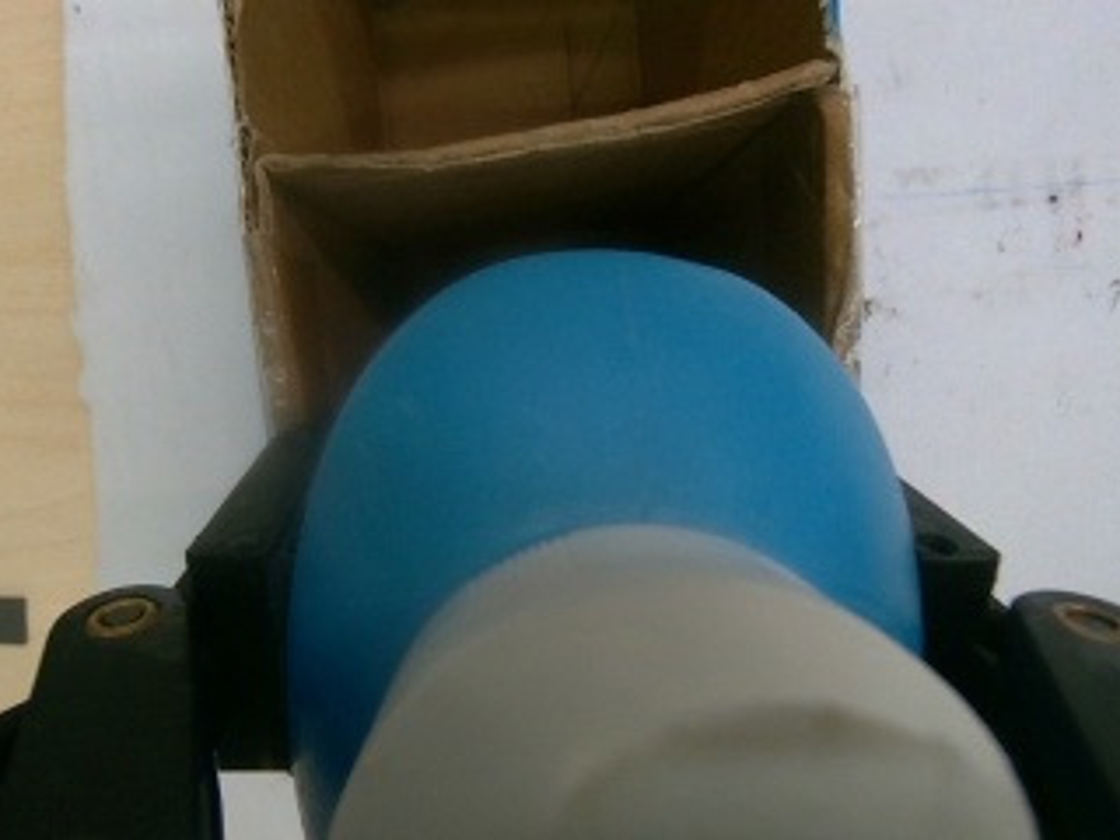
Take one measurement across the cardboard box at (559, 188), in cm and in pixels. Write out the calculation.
Physical size: about 9.7 cm
Edges: (248, 214), (848, 164)
Size in pixels = sqrt((848 - 248)^2 + (214 - 164)^2) = 602 px
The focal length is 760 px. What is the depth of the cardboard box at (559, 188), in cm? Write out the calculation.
Distance = focal length * physical size / size in pixels = 760 * 9.7 / 602 = 12.2 cm
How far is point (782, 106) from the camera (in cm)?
12.7
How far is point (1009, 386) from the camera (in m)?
0.282
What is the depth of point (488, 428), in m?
0.084
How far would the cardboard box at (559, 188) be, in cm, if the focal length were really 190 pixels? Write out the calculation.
Distance = focal length * physical size / size in pixels = 190 * 9.7 / 602 = 3.1 cm
